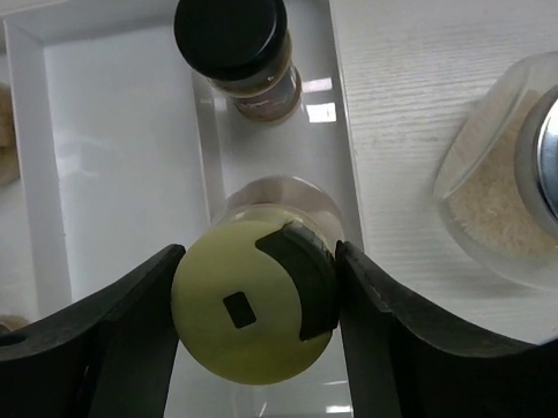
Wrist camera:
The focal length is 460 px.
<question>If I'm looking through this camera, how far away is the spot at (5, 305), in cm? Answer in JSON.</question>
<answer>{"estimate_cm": 27.8}</answer>
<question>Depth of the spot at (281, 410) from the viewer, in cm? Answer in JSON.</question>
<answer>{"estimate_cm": 26.1}</answer>
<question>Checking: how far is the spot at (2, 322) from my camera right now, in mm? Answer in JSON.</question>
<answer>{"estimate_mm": 270}</answer>
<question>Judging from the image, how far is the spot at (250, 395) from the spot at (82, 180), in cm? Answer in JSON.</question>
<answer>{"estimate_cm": 15.9}</answer>
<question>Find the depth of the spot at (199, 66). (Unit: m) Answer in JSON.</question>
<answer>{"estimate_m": 0.160}</answer>
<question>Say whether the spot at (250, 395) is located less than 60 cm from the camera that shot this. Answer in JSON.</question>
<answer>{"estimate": true}</answer>
